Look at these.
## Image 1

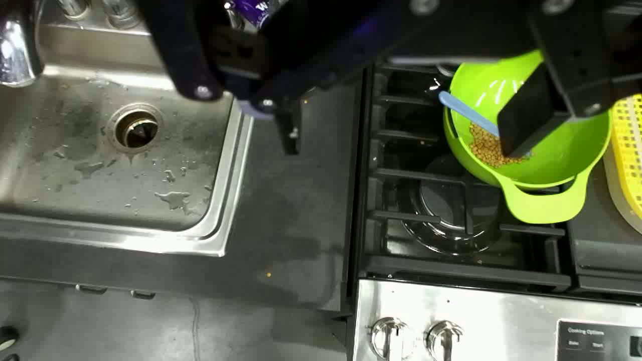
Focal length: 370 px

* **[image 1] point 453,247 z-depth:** 32.5 centimeters
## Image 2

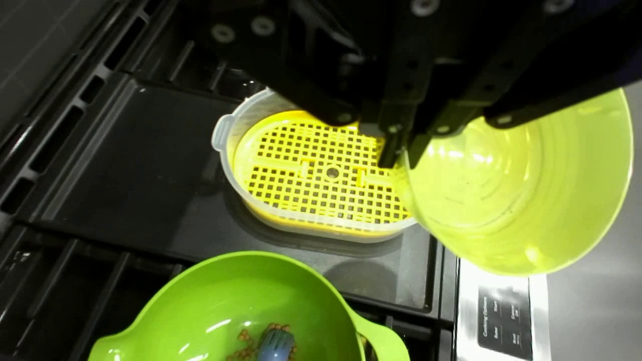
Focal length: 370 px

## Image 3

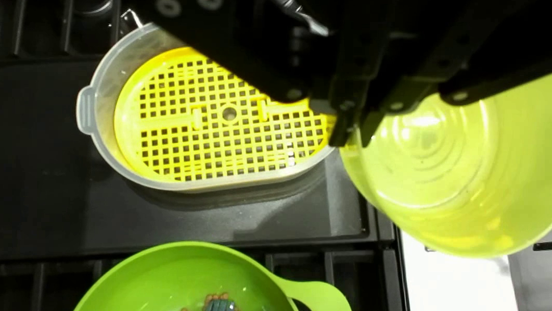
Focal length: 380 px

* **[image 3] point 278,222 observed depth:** 33.0 centimeters
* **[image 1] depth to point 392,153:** 35.5 centimeters
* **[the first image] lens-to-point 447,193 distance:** 32.7 centimeters
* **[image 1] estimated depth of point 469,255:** 32.4 centimeters
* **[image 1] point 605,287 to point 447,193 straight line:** 13.9 centimeters
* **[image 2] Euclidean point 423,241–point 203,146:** 24.6 centimeters
